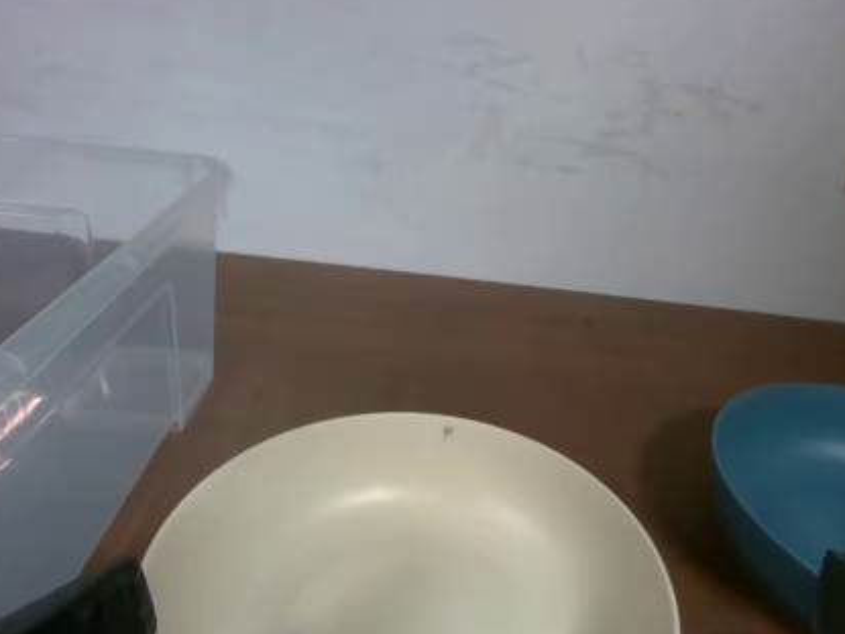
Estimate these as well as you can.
end effector to the container @ x=19, y=251 axial: 12.9 in
